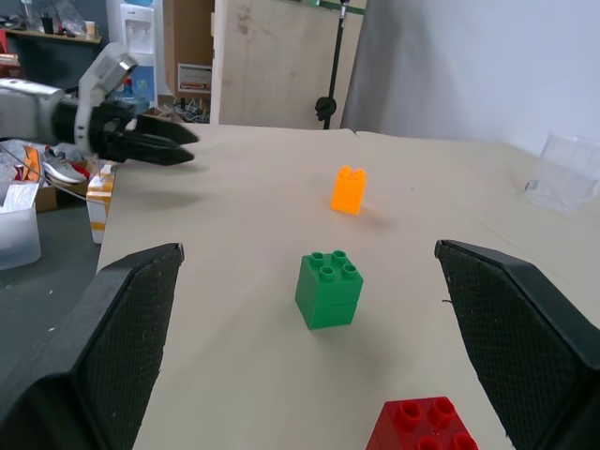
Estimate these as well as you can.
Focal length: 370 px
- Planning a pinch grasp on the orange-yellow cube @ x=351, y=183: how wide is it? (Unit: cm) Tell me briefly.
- The real-world width of the orange-yellow cube @ x=351, y=183 is close to 3.0 cm.
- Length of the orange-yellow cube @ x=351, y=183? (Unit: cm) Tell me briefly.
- Along its longest axis, the orange-yellow cube @ x=351, y=183 measures 4.5 cm.
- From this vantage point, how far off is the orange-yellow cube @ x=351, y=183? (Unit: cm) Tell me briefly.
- Relative to the camera, the orange-yellow cube @ x=351, y=183 sits at a depth of 38.7 cm.
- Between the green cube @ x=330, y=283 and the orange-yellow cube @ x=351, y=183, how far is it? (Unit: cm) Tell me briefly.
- The orange-yellow cube @ x=351, y=183 and the green cube @ x=330, y=283 are 18.4 cm apart.
